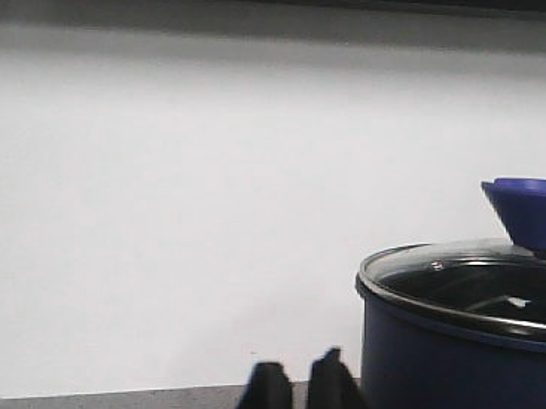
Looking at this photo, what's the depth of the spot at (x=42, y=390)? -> Along the camera's viewing axis, the spot at (x=42, y=390) is 56.7 centimetres out.
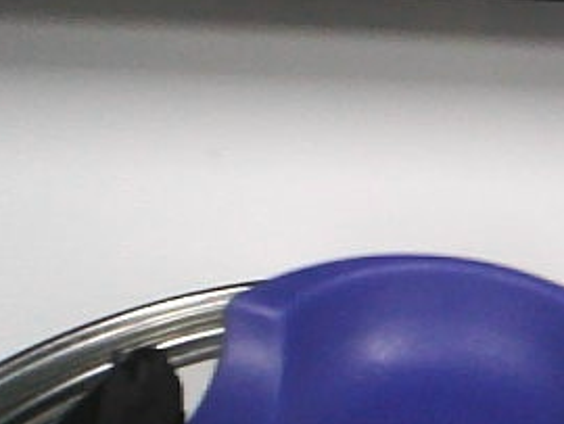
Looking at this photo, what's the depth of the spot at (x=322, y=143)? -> Along the camera's viewing axis, the spot at (x=322, y=143) is 39.7 centimetres out.
